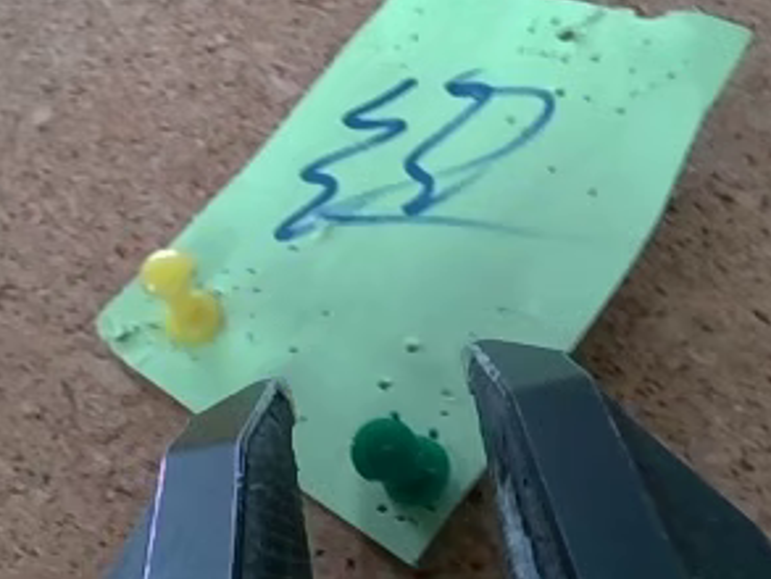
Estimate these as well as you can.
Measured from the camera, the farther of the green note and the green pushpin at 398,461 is the green note.
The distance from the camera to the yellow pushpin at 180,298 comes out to 13 cm.
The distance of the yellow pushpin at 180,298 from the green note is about 4 cm.
